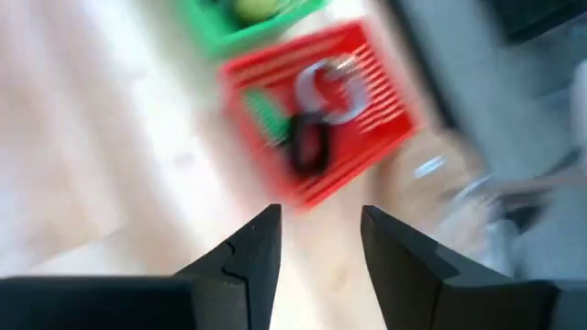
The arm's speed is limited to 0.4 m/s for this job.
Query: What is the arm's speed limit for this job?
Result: 0.4 m/s
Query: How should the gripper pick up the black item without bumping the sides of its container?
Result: Lower in from above, then close gently.
Query: If you measured from the camera, would the point at x=192, y=303 or the spot at x=268, y=117 be closer?
Result: the point at x=192, y=303
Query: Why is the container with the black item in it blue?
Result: It isn't blue; it's red.
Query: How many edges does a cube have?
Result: 12 edges
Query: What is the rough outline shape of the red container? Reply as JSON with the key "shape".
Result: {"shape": "rectangle"}
